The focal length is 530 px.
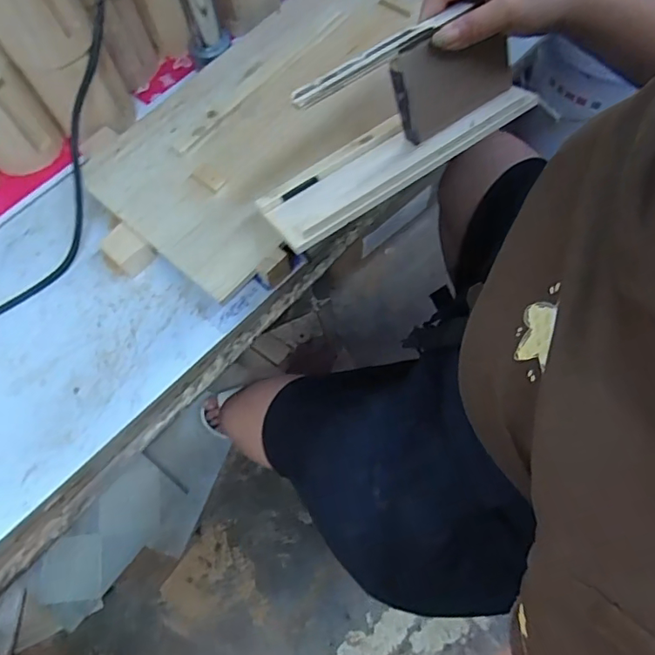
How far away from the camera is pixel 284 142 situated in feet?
1.68

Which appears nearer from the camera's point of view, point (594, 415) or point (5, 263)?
point (594, 415)

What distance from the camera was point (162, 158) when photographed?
1.678 ft

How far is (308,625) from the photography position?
97.7 cm

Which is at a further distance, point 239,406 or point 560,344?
point 239,406

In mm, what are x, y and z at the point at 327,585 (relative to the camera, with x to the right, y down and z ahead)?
(1, 490, 1005)

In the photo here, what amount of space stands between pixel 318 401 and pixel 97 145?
0.34m

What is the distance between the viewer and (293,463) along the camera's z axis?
525 mm

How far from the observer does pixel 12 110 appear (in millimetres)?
494

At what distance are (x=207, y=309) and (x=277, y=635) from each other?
2.499 feet

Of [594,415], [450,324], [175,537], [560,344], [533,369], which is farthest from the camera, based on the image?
[175,537]

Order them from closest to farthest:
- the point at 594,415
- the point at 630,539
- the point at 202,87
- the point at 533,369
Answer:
the point at 630,539 → the point at 594,415 → the point at 533,369 → the point at 202,87

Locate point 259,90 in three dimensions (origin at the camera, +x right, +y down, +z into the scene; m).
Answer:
(-0.068, -0.240, 0.535)

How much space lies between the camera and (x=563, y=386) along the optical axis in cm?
21.5

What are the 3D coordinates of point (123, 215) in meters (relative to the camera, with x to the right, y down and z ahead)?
(-0.189, -0.104, 0.490)

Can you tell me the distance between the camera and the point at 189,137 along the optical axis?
51.2 cm

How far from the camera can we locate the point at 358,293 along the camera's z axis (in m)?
1.20

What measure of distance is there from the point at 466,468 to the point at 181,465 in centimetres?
68.6

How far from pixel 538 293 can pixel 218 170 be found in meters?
0.33

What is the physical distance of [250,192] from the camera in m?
0.49

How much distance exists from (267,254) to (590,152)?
0.26 m

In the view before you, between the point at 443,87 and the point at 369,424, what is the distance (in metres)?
0.31

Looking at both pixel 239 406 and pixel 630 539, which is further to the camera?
pixel 239 406
